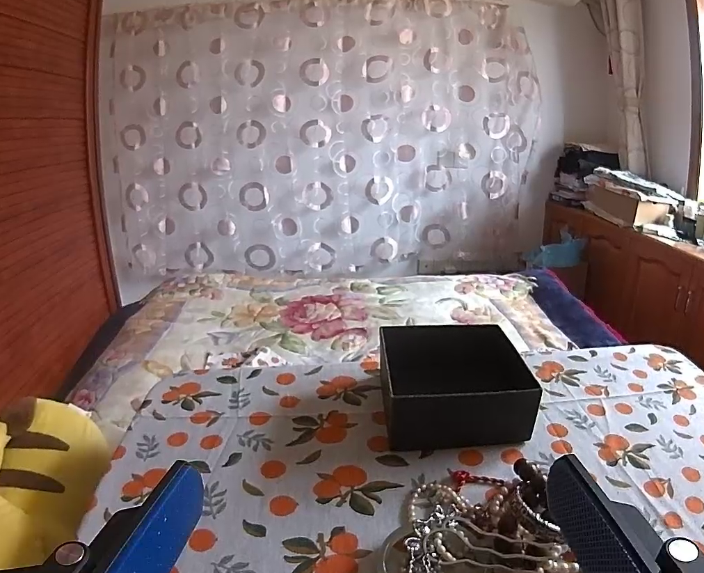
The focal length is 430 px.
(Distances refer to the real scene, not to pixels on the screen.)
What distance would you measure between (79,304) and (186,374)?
0.828m

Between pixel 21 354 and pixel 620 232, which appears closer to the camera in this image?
pixel 21 354

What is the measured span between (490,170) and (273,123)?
1.150 m

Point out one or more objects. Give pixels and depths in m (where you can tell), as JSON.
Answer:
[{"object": "yellow plush toy", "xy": [8, 495]}, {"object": "floral bedspread", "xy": [321, 314], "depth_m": 1.278}]

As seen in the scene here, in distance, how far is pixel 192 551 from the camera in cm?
23.7

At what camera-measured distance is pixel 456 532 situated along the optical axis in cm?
23.5

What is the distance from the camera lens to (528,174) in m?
2.198

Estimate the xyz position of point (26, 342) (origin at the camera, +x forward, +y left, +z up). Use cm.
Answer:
(76.6, 74.7, -9.7)

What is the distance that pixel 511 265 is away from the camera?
7.594 ft

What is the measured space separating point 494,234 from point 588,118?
0.940m

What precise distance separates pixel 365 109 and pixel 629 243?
55.16 inches

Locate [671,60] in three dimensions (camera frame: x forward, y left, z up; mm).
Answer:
(1497, -1573, 1231)

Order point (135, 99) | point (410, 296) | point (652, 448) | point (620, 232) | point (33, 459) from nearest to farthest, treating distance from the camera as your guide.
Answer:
point (652, 448) < point (33, 459) < point (410, 296) < point (620, 232) < point (135, 99)

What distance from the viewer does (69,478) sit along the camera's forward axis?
1.360ft

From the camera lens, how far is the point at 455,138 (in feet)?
6.924

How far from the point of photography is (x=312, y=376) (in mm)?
451

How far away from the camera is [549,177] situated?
221.6 centimetres

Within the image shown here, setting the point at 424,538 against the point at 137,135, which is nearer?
the point at 424,538
